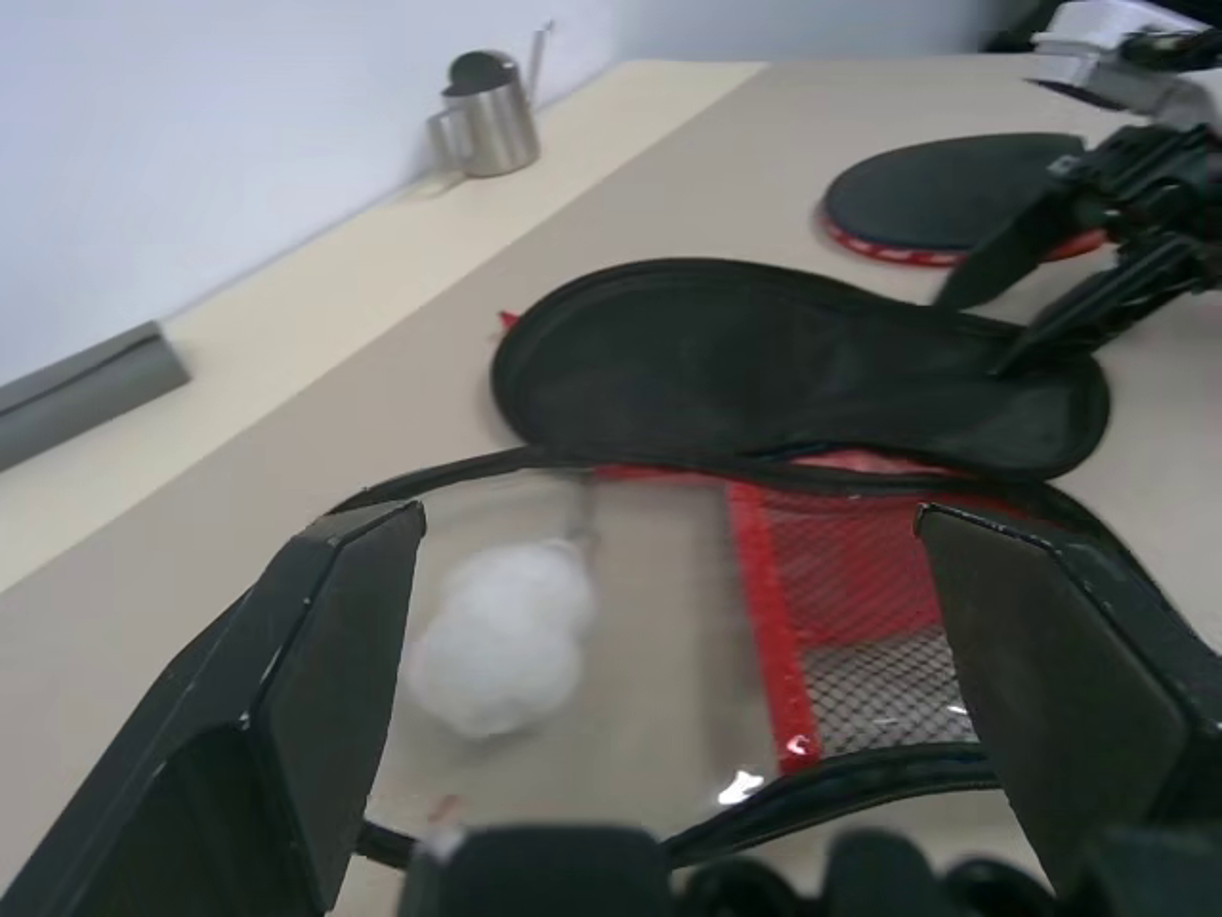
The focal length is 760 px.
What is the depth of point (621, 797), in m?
0.20
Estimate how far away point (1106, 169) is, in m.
0.28
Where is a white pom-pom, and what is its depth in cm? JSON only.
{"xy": [493, 663], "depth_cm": 22.7}
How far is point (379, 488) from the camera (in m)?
0.31
